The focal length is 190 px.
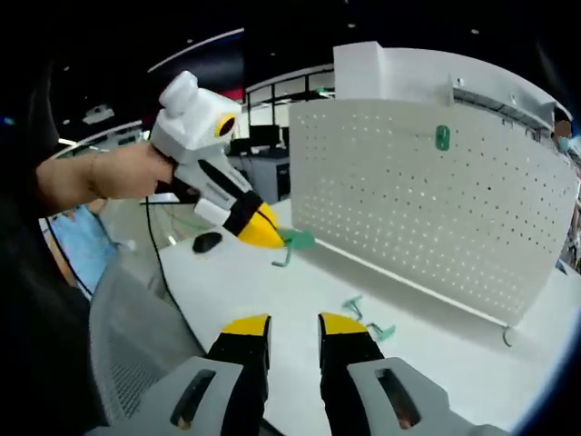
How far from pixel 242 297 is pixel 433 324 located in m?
0.388

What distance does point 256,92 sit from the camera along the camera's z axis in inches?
163.44

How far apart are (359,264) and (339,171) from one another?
0.227 m

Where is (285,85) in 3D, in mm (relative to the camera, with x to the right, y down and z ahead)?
(-194, -3161, 3540)

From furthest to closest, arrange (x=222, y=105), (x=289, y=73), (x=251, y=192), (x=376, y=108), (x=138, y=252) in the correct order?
(x=289, y=73) → (x=138, y=252) → (x=376, y=108) → (x=251, y=192) → (x=222, y=105)

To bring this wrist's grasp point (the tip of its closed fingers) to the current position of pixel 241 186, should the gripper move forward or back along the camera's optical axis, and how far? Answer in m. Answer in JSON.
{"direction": "forward", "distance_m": 0.073}

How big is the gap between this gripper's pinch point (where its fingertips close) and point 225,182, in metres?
0.145

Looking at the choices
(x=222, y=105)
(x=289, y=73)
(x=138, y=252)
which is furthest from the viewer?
(x=289, y=73)

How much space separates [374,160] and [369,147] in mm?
28

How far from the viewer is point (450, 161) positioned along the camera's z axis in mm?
234

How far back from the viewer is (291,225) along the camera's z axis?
62.9cm

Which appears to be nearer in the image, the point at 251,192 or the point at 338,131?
the point at 251,192

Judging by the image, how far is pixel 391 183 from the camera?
13.17 inches

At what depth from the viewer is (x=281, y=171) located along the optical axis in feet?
7.657

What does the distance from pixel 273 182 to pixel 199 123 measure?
7.515ft

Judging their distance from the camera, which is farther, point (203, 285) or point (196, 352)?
point (203, 285)

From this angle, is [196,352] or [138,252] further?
[138,252]

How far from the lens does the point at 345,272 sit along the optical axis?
0.424 m

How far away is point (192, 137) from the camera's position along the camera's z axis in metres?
0.131

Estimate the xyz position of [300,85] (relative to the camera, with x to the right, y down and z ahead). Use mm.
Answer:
(128, -2962, 3318)

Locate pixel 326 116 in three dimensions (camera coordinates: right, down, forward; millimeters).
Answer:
(72, -243, 379)

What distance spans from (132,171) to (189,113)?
8.5 cm

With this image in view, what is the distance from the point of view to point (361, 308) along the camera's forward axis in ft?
1.076

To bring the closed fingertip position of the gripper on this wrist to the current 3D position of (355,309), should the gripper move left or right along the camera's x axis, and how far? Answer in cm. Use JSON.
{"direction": "right", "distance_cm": 10.5}

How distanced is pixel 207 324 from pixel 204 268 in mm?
174

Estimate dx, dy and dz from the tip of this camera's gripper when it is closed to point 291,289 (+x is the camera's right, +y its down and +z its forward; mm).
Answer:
(-16, 78, 256)

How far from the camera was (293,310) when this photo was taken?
0.334 metres
